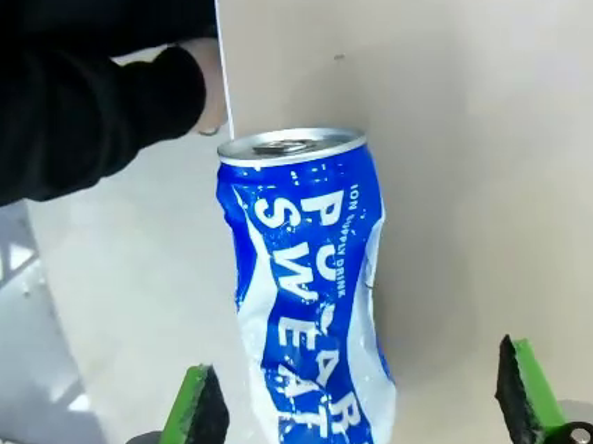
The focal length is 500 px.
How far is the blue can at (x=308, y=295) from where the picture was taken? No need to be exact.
Around 17 cm

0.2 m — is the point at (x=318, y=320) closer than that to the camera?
Yes

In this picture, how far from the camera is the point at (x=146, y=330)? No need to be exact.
Around 138 cm

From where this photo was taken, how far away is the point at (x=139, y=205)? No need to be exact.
Around 126 cm

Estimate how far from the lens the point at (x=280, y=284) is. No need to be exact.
Around 17 cm

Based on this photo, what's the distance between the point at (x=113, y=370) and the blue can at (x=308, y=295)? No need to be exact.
Around 149 cm

